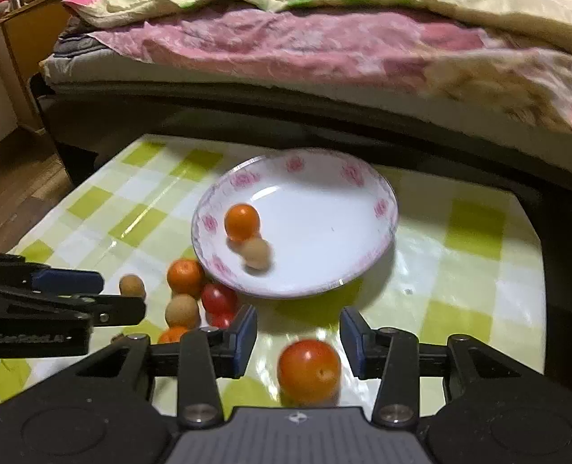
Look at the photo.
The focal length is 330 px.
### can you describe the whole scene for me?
a white dish with a pink floral rim sits on a green, yellow and white checked cloth, holding a couple of small round fruits that look like tomatoes. more red, orange and brownish ones are scattered on the cloth nearby, with black gripper parts at the bottom and left. behind it all there's some rumpled pink and cream patterned fabric.

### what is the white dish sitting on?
a checked cloth

### From where this photo was taken, how far away is the brown round fruit at pixel (256, 253)? (in m)
It's roughly 0.277 m from the lens.

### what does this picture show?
it shows a black gripper close to some small tomato-like fruits and a flower-rimmed white dish on a checked cloth.

### Along the viewing direction, how far away is the big tomato at pixel (308, 369)? (in m)
Somewhere near 0.186 m.

